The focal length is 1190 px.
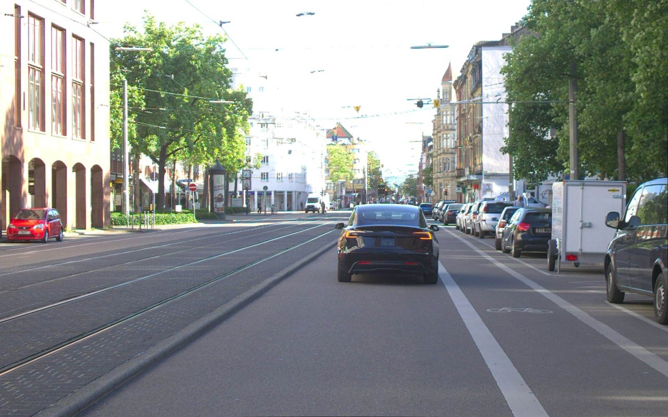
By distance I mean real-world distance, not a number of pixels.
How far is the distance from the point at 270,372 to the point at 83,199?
52.7 m

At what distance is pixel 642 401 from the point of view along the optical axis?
9.45 meters

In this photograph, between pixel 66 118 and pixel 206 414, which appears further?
pixel 66 118

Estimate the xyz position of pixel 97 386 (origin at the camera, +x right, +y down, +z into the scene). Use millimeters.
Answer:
(-1825, 1411, 9295)

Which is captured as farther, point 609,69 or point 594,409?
point 609,69

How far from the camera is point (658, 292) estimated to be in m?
15.6

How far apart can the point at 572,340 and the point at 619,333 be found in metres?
1.15

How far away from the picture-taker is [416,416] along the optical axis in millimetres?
8601

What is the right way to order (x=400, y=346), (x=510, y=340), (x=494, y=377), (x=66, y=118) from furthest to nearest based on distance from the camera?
(x=66, y=118) → (x=510, y=340) → (x=400, y=346) → (x=494, y=377)

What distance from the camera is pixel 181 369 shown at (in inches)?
424

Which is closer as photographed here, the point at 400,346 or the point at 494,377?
the point at 494,377

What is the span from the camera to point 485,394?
9671 mm

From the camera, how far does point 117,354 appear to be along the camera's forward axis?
1123 centimetres

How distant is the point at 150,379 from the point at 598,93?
35439 mm

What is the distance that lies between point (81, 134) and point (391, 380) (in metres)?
53.6

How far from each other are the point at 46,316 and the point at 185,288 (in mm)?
5171

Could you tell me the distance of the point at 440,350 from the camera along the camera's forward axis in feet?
41.2

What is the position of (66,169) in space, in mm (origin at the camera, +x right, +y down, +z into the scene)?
(-14546, -1907, 65452)

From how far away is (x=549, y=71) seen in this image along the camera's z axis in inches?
1902

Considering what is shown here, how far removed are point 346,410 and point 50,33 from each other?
5146 centimetres

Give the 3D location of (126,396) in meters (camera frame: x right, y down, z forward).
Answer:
(-1.59, 1.48, 9.20)

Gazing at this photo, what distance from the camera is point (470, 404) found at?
9.24 m

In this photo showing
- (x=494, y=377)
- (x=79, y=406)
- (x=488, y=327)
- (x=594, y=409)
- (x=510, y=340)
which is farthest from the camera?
(x=488, y=327)
